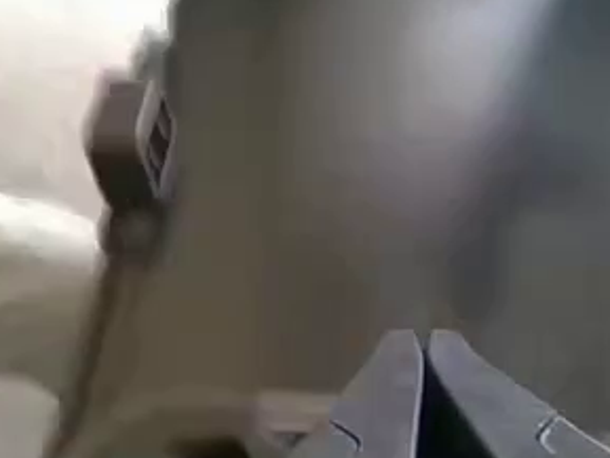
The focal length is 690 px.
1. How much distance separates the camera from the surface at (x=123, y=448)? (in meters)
Approximately 0.290 meters.
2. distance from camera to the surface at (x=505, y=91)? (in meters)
Approximately 0.404 meters.
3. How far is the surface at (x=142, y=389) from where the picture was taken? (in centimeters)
Approximately 30.4 centimeters.
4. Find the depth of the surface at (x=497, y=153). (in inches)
Approximately 14.9 inches.
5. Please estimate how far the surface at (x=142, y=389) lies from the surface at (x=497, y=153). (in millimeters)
Approximately 223 millimeters.
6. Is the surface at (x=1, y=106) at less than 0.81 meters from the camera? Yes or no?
No.
